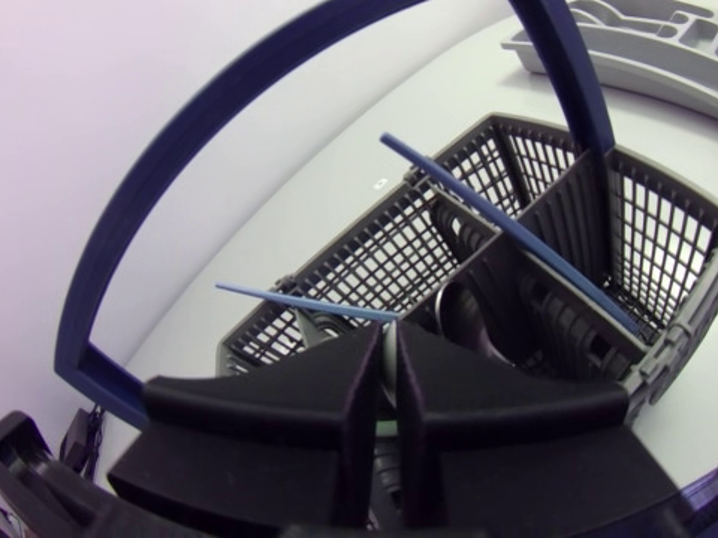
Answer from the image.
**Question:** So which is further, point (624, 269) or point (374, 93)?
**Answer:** point (374, 93)

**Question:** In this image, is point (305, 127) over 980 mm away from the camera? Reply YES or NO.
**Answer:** NO

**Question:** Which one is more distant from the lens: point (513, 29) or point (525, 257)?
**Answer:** point (513, 29)

